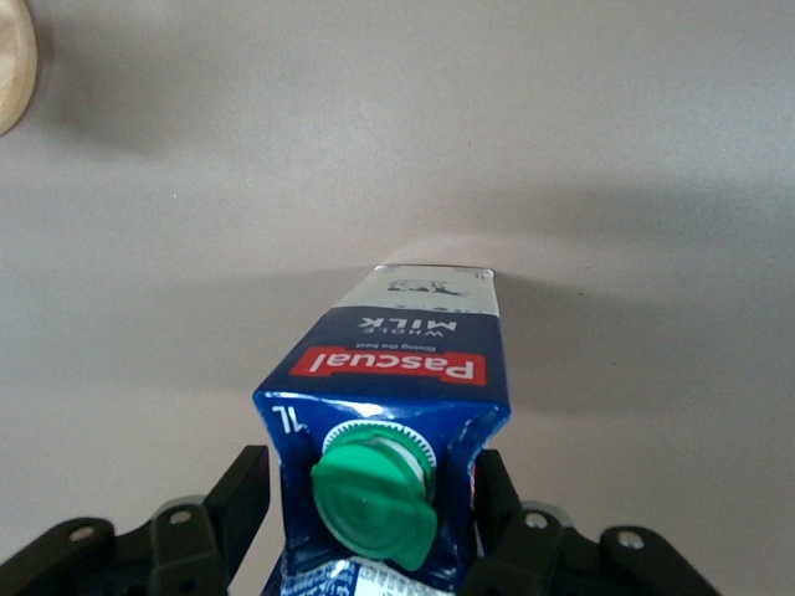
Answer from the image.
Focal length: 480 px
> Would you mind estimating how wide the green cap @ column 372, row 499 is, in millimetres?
33
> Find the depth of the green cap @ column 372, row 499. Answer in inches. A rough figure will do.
5
